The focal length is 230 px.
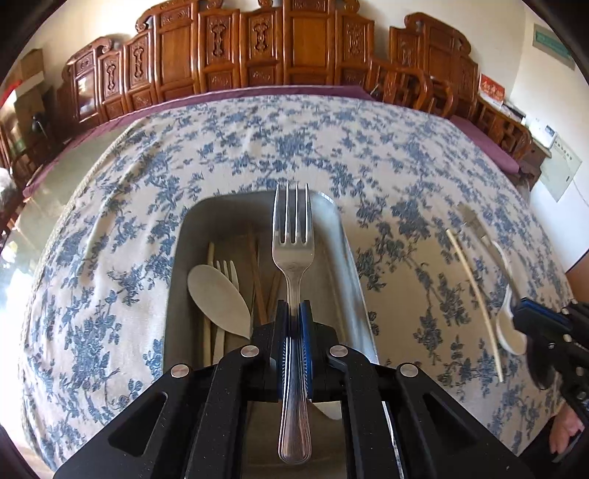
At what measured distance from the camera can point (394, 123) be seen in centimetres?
42.7

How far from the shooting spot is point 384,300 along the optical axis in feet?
0.608

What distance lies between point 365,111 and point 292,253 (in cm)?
48.7

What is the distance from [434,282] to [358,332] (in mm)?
117

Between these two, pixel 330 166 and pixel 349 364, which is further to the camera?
pixel 330 166

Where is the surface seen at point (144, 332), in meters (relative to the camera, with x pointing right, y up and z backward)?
(-0.131, -0.072, -0.158)

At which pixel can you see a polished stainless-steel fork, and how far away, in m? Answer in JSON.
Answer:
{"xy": [293, 258], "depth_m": 0.147}

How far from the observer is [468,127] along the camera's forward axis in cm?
82.4

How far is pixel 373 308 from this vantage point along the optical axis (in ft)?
0.596

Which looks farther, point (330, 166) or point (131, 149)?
point (131, 149)

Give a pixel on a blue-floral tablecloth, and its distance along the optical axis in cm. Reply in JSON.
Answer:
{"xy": [331, 147], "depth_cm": 32.8}

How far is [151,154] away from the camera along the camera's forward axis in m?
0.323

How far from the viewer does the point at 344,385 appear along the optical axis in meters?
0.065

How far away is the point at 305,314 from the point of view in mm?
105

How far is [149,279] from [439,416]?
9.26 inches

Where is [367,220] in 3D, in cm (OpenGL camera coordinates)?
(8.0, 3.3, -23.9)

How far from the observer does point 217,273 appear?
0.542 ft

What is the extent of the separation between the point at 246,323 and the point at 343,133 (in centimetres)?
35.9

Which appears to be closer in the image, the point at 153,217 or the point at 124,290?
the point at 124,290

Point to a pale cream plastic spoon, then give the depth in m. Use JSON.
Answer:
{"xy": [217, 294], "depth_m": 0.160}
